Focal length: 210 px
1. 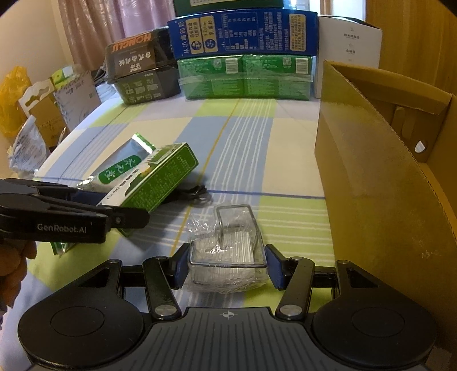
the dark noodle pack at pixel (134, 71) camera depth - 383 mm
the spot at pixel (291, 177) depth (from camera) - 247 mm
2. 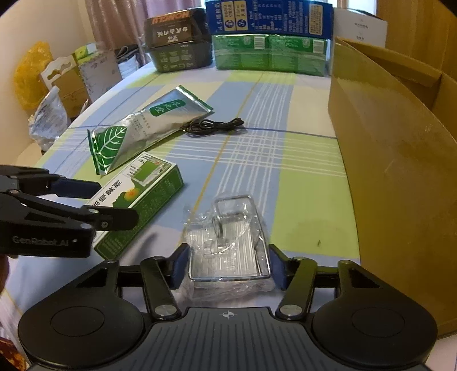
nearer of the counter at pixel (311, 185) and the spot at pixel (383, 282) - the spot at pixel (383, 282)
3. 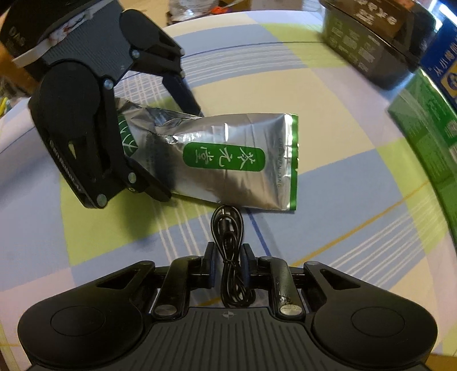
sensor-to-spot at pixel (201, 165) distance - 152 mm
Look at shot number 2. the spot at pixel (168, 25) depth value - 390 mm
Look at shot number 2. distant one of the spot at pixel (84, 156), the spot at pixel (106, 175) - the spot at pixel (84, 156)
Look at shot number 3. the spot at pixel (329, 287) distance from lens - 66 mm
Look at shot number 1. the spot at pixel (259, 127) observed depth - 324 mm
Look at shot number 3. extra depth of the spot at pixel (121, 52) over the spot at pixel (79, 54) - 27 mm
